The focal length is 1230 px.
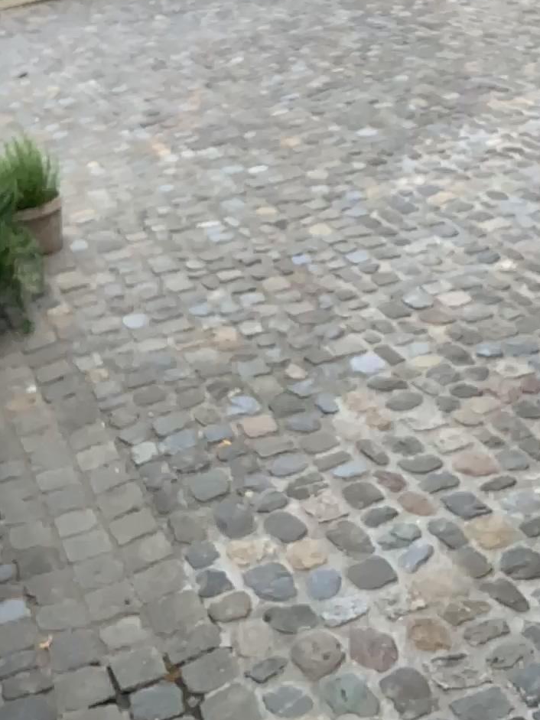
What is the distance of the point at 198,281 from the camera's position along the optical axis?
13.1 ft

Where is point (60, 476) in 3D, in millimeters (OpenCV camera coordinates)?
(-500, 275, 3030)

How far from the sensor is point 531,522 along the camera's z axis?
257cm

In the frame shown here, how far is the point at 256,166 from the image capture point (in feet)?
16.1

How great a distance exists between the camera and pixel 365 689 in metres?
2.20

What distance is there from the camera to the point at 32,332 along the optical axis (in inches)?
153

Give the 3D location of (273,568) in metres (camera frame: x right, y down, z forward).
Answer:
(0.01, 0.42, 2.55)

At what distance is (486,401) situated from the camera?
3.06 m

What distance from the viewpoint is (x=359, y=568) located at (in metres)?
2.51

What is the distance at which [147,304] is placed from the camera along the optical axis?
3896 mm

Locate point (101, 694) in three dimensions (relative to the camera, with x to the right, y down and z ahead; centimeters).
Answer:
(-30, 60, 230)

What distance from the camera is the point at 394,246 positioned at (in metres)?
4.06
